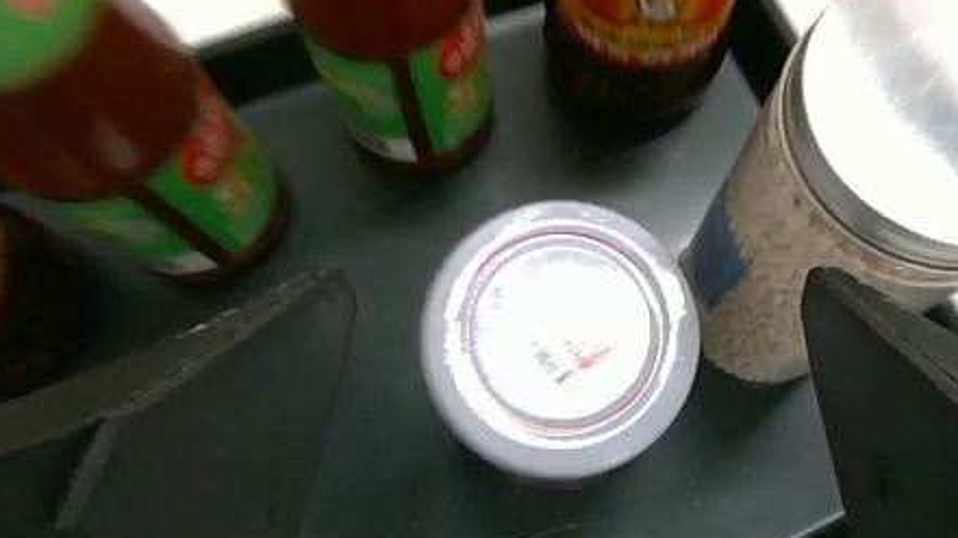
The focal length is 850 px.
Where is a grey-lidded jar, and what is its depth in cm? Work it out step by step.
Pixel: (557, 341)
Edges: (558, 200), (558, 480)
Size in pixels = 480 − 200 = 280 px
Physical size ≈ 6.1 cm
Distance = focal length × physical size / size in pixels = 850 × 6.1 / 280 = 18.5 cm
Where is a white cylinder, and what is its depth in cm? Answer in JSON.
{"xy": [900, 161], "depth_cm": 14.7}
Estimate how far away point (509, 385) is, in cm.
18.1
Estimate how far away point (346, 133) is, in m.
0.30
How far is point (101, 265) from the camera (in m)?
0.28
